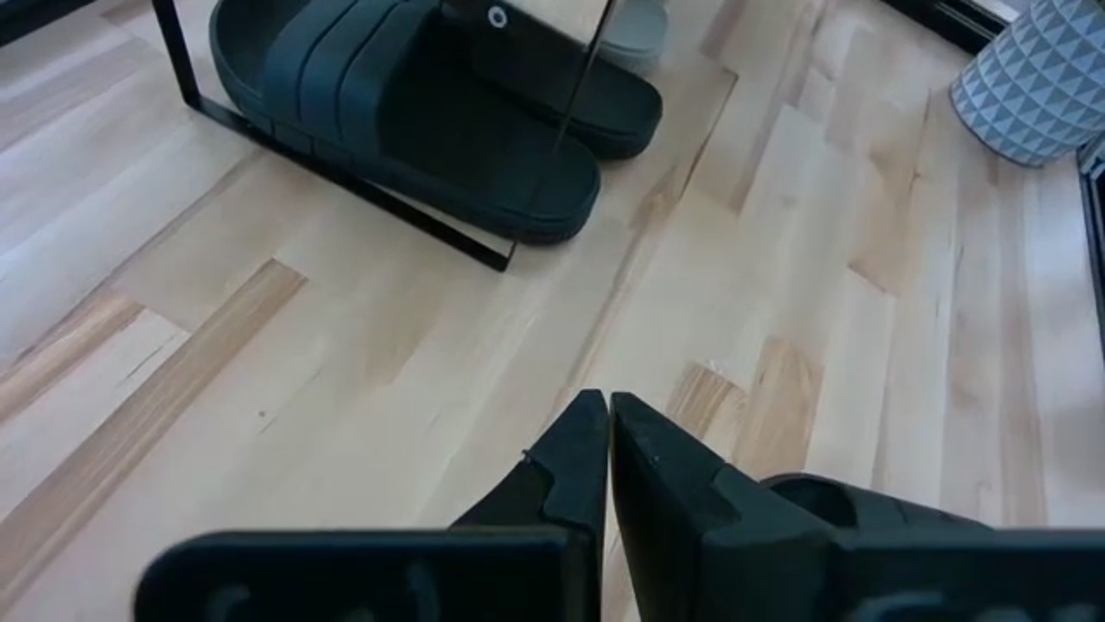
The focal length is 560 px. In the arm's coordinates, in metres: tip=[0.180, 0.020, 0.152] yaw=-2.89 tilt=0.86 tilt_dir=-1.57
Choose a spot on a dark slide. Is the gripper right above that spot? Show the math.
Dark slide: at (347, 76)
Going straight down, the gripper lands at: (479, 526)
Offset right in the image ≈ -0.088 m
Offset up in the image ≈ 0.201 m
Image right, in the arm's axes = (cos(yaw), sin(yaw)) = (cos(-2.89), sin(-2.89)) = (-0.969, -0.249)
Image up, in the arm's axes = (-sin(yaw), cos(yaw)) = (0.249, -0.969)
Move = offset right × image right + offset up × image up = -0.088 × (-0.969, -0.249) + 0.201 × (0.249, -0.969) = (0.135, -0.173) m
New position = tip + move = (0.180, 0.020) + (0.135, -0.173) = (0.315, -0.153) m
Length of the move = √(0.135² + (-0.173)²) = 0.219 m
Lined up (within 0.02 m)? 0.219 ≥ 0.02, so no
